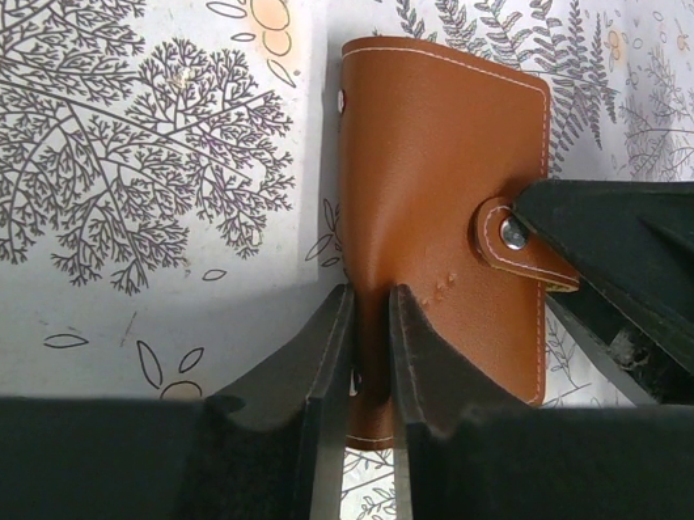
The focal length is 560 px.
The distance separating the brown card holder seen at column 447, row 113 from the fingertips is 5.4 cm.
